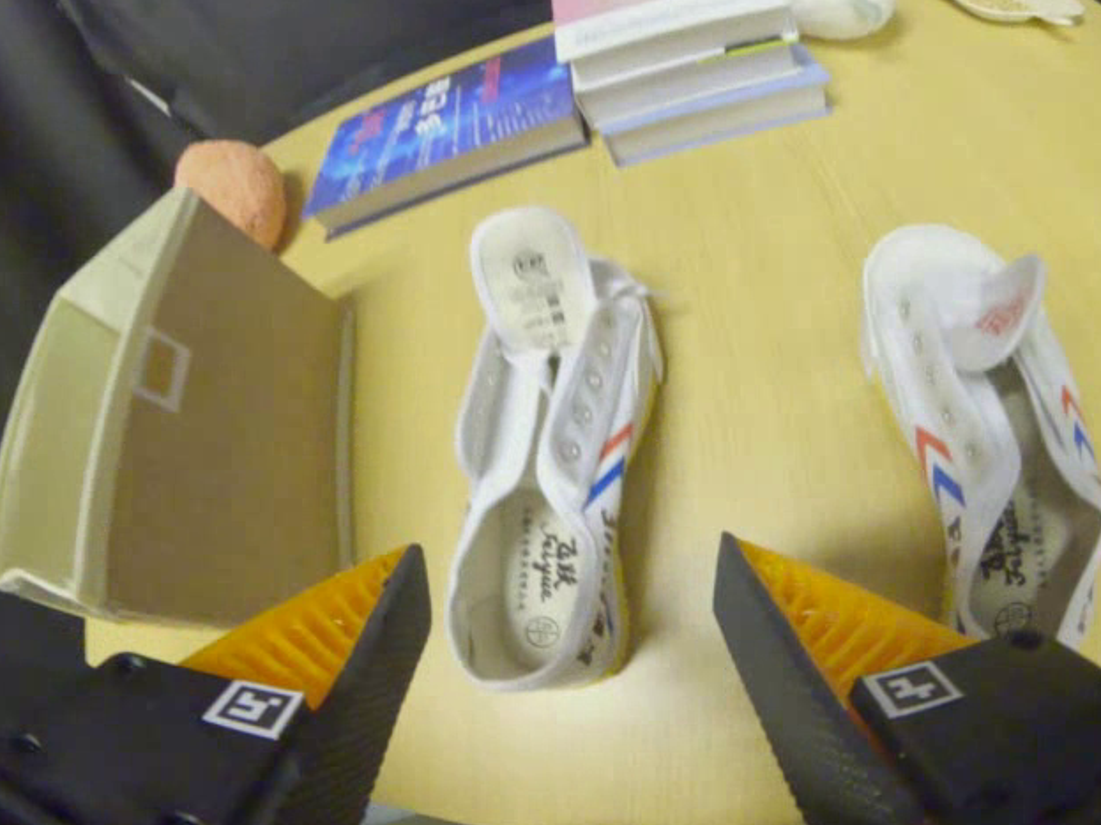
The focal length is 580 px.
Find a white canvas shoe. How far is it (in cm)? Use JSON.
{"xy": [536, 453], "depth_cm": 21.4}
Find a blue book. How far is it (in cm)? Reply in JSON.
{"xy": [490, 117], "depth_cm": 43.2}
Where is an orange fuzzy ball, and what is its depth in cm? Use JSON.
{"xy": [230, 175], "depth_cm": 48.3}
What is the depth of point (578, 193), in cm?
39.3
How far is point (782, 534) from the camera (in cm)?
22.6
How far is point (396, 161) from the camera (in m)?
0.448
